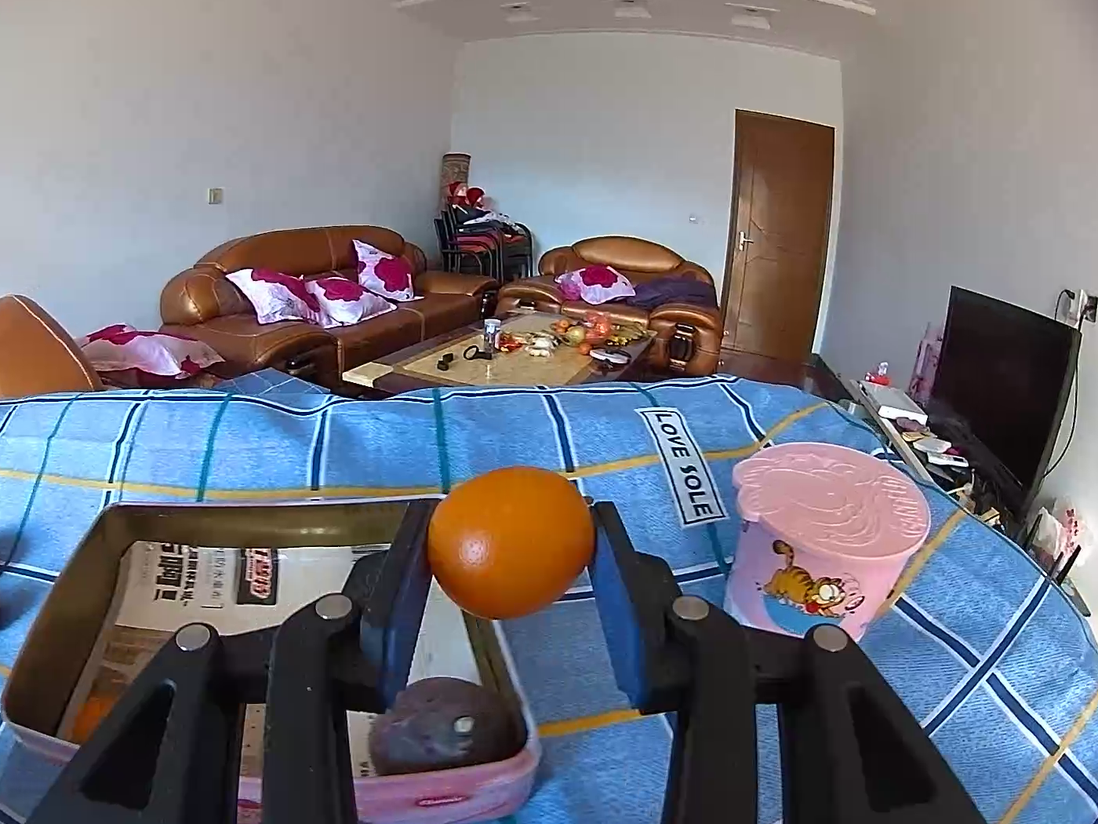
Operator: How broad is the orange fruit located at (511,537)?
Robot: ~1.5 in.
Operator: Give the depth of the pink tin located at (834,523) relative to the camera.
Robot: ~6.4 in.
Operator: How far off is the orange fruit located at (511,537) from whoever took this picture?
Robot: ~4.0 in.
